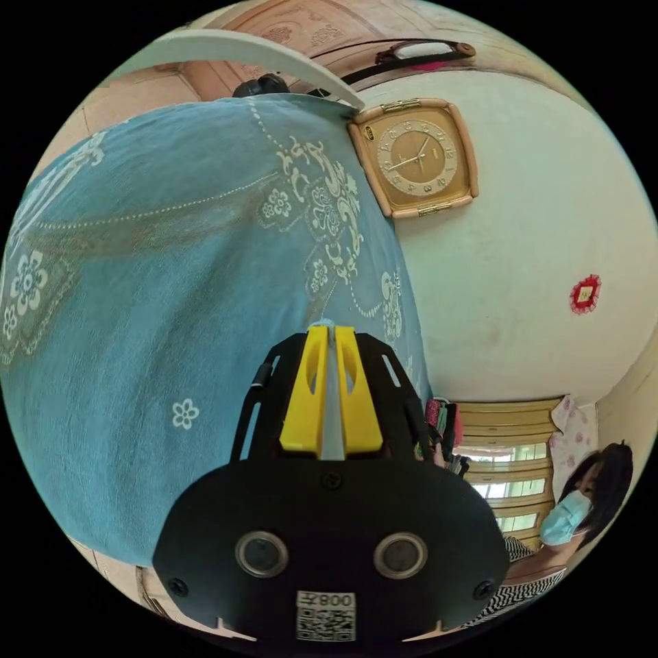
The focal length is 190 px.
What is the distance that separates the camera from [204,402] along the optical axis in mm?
134

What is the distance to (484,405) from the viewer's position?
1.654m

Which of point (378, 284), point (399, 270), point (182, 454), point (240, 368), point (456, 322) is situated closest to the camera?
point (182, 454)

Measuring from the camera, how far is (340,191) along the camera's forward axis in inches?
13.90

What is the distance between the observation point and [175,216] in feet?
0.353

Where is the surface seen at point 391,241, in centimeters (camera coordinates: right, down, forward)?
(22.5, -34.8, 65.7)

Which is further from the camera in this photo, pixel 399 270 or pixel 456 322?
pixel 456 322

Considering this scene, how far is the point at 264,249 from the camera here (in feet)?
0.635

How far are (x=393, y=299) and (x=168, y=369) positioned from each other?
25.83 inches

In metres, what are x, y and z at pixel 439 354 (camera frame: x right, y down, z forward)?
(0.839, 0.160, 1.349)

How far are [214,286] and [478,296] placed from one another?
1.148 metres

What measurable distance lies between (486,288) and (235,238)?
3.642ft

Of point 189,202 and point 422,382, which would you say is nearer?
point 189,202

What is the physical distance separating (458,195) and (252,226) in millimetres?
737

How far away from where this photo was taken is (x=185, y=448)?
11.2 cm

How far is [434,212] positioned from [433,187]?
9.3 cm

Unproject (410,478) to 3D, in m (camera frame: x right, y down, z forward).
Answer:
(0.024, 0.044, 0.046)

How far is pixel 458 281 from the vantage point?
838 mm

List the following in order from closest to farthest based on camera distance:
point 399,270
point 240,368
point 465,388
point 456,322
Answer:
point 240,368, point 399,270, point 456,322, point 465,388

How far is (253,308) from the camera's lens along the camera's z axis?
185 millimetres

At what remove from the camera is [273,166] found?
0.622 ft

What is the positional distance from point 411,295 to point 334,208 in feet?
2.403

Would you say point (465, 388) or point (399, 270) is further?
point (465, 388)
